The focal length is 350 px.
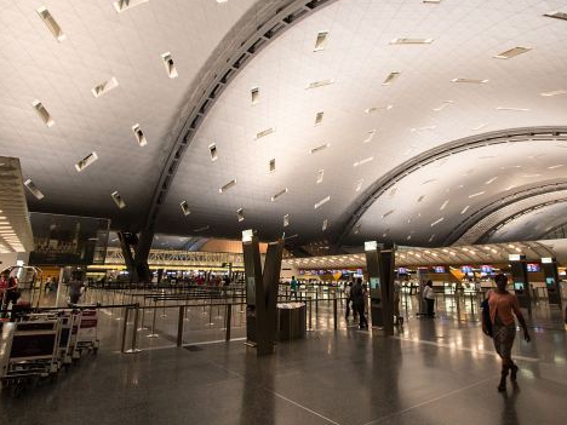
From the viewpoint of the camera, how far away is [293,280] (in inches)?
906

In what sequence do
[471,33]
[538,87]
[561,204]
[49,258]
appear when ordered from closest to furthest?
[471,33] → [538,87] → [49,258] → [561,204]

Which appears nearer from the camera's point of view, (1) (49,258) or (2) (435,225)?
(1) (49,258)

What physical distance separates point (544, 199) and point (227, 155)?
148 feet

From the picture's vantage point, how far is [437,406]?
4255 millimetres

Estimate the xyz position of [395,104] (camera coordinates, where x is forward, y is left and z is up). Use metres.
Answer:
(22.78, -7.43, 7.15)

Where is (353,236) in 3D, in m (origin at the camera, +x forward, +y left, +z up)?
(46.43, -9.30, -3.18)

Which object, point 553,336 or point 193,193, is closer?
point 553,336

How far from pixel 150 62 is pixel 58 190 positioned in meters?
15.3

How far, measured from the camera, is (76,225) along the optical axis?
29.7 metres

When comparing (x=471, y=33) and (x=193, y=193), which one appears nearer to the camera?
(x=471, y=33)

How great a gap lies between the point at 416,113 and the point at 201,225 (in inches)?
922

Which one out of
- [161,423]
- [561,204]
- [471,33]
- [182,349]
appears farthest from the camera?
[561,204]

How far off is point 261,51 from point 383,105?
9.71 meters

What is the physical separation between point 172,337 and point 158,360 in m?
2.45

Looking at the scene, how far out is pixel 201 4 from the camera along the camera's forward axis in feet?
47.8

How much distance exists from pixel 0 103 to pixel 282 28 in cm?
1477

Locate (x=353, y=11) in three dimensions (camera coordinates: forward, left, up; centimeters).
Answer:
(1484, -302, 869)

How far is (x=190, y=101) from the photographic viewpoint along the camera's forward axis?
69.6 feet

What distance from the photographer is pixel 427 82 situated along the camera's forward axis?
19.7m

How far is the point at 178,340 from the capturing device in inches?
313

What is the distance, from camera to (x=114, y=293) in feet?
60.9

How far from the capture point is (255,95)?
20821mm
